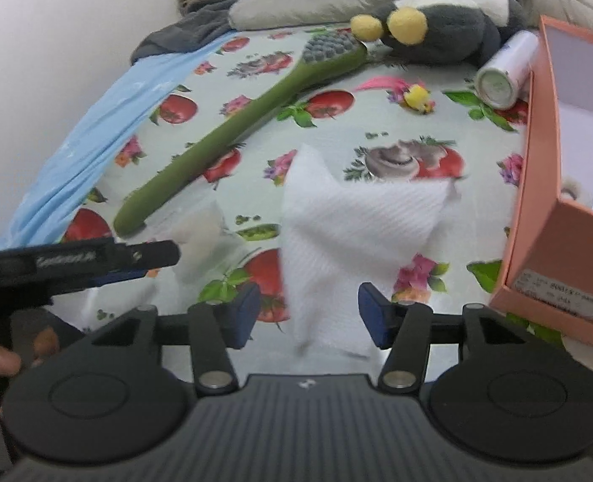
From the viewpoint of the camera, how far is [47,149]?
39.50 inches

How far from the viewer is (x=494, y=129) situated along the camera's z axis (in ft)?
0.963

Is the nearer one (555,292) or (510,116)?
(555,292)

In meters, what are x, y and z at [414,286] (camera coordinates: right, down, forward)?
(0.089, 0.036, 0.224)

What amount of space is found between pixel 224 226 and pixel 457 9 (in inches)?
15.87

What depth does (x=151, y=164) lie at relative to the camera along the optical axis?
1.288 ft

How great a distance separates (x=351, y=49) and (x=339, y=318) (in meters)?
0.376

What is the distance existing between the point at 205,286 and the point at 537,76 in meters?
0.416

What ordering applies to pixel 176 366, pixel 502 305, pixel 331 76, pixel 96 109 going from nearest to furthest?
pixel 502 305 < pixel 176 366 < pixel 331 76 < pixel 96 109

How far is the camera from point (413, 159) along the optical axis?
0.978ft

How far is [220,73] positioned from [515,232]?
54.4 cm

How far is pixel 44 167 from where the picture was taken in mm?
554

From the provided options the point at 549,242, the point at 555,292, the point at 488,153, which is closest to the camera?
the point at 549,242

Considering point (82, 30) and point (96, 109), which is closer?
point (96, 109)

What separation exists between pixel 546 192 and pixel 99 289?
1.339 feet

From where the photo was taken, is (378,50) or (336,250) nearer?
(336,250)

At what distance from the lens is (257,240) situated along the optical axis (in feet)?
0.945

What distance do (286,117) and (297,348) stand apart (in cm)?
29.6

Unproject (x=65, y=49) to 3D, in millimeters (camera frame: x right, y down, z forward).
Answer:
(-1051, -815, 905)

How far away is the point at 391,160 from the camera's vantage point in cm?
30.4

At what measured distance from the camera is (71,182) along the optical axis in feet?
1.464

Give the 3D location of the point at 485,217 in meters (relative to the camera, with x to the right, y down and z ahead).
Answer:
(0.165, -0.018, 0.238)

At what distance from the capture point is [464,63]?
1.215ft
